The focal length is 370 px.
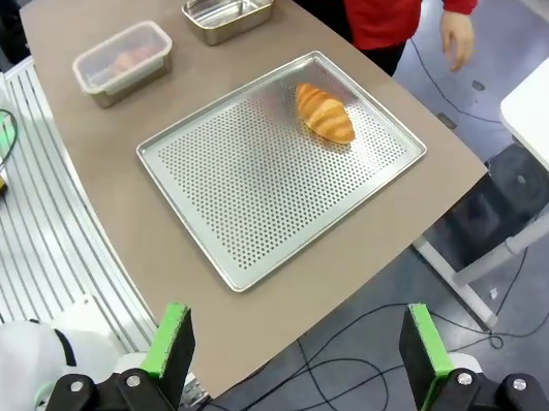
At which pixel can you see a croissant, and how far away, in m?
(325, 115), 0.600 m

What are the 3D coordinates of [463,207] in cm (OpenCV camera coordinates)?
(73.3, 0.6, 133.0)

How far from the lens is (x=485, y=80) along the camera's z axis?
194.1 cm

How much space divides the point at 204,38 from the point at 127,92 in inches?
7.70

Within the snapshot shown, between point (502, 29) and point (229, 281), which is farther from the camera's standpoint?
point (502, 29)

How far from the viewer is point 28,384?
12.06 inches

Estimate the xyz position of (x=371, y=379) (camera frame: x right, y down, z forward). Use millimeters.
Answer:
(355, 652, 1264)

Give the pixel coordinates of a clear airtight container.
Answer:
[122, 74]

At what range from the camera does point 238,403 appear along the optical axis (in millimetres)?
1231

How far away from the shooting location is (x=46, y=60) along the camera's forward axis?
28.84 inches

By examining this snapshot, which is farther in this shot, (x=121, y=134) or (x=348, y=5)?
(x=348, y=5)

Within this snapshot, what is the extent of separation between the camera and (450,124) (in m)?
1.770

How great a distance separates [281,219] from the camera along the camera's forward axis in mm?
565

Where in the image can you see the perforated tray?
(256, 199)

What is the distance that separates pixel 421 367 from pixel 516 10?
344.2 centimetres

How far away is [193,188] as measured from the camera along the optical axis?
0.587 metres

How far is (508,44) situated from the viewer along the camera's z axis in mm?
2134

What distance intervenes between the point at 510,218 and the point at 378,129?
824 mm

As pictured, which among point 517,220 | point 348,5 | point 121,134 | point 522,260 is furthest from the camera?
point 522,260

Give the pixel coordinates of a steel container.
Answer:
[230,11]

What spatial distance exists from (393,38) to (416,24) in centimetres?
9.2
